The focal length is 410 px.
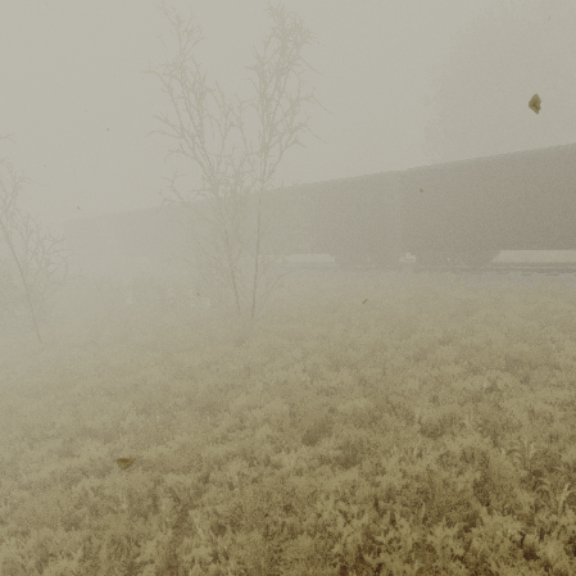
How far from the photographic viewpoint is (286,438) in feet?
24.3

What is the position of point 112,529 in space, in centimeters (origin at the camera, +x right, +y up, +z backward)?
(-223, -310, -517)

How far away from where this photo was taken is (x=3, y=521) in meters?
6.77

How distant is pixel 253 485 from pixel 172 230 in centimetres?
2923

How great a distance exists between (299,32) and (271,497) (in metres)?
15.8

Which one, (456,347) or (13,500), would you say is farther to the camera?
(456,347)

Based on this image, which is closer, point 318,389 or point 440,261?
point 318,389

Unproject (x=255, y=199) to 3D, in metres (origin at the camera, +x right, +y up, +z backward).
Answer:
(-1.82, 5.26, -26.37)

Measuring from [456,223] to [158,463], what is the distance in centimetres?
1608

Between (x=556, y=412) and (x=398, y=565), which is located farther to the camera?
(x=556, y=412)

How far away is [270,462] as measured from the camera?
7085 millimetres

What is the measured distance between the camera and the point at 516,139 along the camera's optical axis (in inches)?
1316

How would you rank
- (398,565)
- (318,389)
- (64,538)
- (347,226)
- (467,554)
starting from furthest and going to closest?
(347,226) > (318,389) > (64,538) > (467,554) > (398,565)

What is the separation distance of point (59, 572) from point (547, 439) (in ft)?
23.6

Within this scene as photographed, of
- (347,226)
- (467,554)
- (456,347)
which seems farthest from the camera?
(347,226)

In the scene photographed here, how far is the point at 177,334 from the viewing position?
50.5 ft

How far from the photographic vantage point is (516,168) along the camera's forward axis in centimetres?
1620

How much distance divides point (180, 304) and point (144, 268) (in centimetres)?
1610

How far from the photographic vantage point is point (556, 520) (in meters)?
4.37

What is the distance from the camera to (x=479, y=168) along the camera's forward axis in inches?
676

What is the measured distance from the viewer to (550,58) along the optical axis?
1325 inches

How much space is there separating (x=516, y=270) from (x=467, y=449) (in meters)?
14.2

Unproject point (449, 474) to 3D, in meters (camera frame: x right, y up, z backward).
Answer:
(2.42, -2.78, -5.64)
